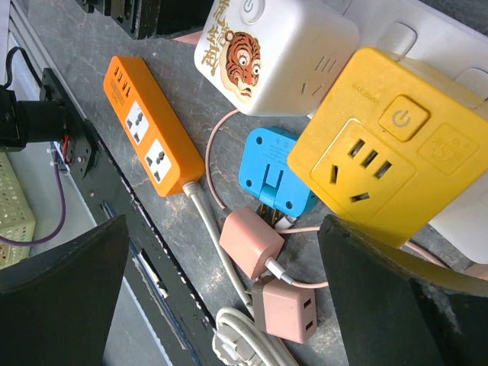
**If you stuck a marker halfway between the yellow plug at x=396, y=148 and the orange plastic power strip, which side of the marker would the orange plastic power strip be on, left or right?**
left

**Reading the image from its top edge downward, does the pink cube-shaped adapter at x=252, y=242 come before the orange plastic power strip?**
no

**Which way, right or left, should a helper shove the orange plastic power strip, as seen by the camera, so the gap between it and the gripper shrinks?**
right

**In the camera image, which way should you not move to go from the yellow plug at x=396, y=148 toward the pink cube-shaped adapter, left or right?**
right

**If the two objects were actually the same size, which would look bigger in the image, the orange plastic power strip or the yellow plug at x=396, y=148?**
the yellow plug

